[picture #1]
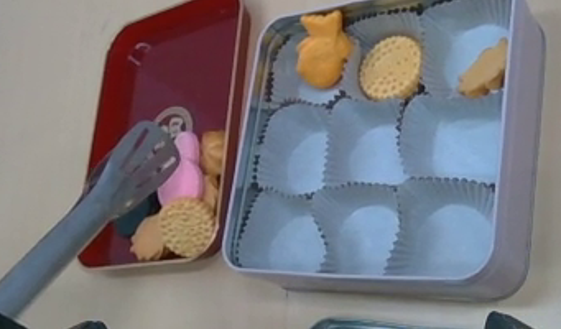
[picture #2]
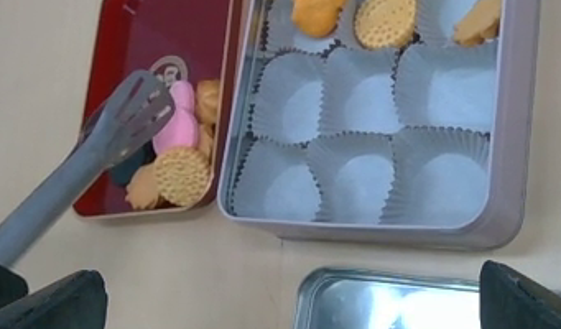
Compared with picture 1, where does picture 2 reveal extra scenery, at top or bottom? bottom
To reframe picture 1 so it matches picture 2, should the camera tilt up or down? down
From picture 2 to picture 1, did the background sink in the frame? yes
